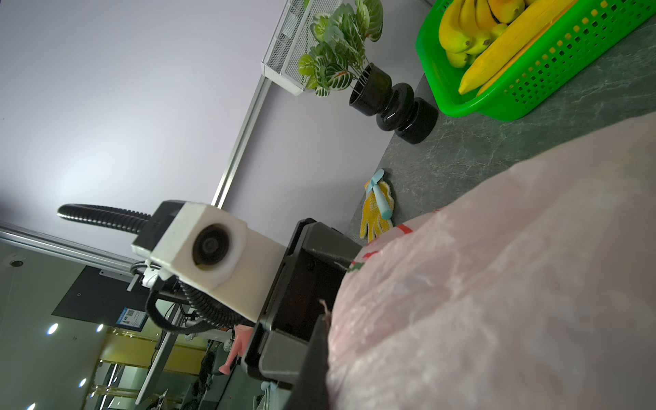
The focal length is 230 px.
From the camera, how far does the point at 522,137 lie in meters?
0.32

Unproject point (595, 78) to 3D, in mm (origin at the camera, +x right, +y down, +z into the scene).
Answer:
(307, -131, 264)

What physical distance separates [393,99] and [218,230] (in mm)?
464

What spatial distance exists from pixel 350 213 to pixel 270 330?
62.1 cm

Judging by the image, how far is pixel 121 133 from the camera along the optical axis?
577mm

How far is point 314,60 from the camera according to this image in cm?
46.1

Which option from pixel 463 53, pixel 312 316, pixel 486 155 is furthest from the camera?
pixel 463 53

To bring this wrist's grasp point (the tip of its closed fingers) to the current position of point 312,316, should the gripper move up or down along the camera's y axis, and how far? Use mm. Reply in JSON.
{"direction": "down", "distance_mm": 22}

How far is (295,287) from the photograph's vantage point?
149 millimetres

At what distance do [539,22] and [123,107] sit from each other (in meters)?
0.81

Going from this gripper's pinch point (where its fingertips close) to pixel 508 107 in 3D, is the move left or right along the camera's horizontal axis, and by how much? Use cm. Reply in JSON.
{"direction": "right", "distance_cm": 23.5}

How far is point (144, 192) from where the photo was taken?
0.62m

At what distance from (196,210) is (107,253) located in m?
0.81

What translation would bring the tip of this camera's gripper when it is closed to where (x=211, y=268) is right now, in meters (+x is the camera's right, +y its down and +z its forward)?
(-0.057, -0.020, 0.015)

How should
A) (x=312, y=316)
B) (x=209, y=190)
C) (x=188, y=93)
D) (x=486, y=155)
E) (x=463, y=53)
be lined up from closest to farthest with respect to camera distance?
(x=312, y=316) < (x=486, y=155) < (x=463, y=53) < (x=188, y=93) < (x=209, y=190)

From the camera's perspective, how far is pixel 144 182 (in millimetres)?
615

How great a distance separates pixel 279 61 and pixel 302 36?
0.215 feet

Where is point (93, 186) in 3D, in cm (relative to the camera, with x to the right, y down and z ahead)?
(-61.5, -3.1, 59.7)

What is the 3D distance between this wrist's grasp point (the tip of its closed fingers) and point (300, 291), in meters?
0.06

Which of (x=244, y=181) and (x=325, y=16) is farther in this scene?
(x=244, y=181)

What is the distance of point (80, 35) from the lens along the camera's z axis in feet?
1.69

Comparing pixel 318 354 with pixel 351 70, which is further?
pixel 351 70

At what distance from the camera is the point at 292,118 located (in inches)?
25.22

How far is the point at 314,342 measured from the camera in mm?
78

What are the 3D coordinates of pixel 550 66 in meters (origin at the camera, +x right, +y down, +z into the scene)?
(0.254, -0.142, 0.263)

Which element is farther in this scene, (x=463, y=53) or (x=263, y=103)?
(x=263, y=103)

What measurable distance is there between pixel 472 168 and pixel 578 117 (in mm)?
129
